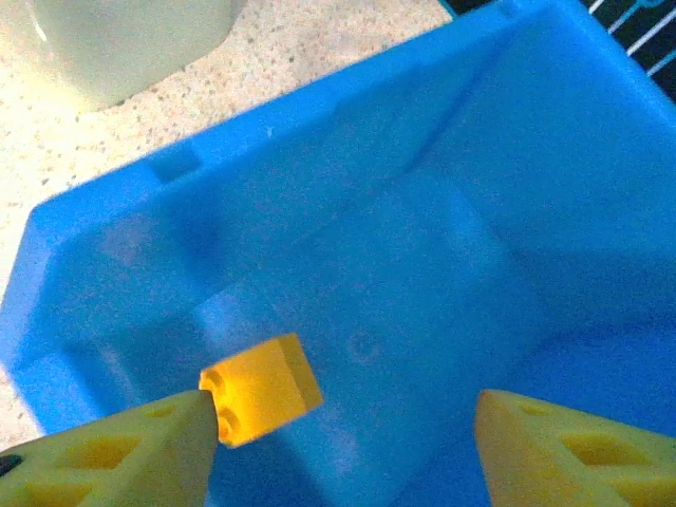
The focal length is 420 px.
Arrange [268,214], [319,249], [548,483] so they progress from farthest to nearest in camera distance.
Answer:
1. [319,249]
2. [268,214]
3. [548,483]

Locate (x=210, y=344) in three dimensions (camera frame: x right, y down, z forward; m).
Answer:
(-0.059, 0.040, 0.190)

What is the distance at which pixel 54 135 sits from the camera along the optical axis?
0.206 meters

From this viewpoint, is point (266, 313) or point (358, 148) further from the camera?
point (266, 313)

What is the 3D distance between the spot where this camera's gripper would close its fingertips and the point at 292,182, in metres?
0.080

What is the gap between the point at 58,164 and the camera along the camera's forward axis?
0.662ft

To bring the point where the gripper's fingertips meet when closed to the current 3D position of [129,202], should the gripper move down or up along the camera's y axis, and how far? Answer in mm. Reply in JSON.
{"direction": "up", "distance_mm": 47}

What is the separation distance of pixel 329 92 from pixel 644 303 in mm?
171

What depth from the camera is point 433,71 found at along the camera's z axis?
0.142m

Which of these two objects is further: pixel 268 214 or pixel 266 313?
pixel 266 313

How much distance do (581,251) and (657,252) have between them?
0.108 ft

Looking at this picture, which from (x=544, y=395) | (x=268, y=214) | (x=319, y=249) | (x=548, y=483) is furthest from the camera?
(x=319, y=249)

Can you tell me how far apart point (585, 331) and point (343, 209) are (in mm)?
139

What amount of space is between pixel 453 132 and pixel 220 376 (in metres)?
0.171

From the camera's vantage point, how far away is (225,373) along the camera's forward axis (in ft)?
0.507

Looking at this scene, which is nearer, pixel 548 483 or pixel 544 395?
pixel 548 483

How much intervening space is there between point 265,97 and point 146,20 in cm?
7.2

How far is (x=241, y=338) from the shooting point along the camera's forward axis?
194 millimetres

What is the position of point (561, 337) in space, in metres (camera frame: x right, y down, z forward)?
(0.120, 0.043, 0.222)

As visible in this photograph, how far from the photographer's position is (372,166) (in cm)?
19.1

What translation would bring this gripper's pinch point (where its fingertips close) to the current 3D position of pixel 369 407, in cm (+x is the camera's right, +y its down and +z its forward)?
(1.3, 3.7, 10.6)

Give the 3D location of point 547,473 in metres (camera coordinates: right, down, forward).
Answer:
(0.032, 0.033, 0.063)

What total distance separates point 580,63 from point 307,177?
122mm

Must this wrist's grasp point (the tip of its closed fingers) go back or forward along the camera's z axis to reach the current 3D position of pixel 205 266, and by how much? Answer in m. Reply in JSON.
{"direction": "forward", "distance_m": 0.064}

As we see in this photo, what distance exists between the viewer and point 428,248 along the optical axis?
0.236 metres

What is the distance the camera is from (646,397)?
138mm

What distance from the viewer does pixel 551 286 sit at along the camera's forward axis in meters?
0.228
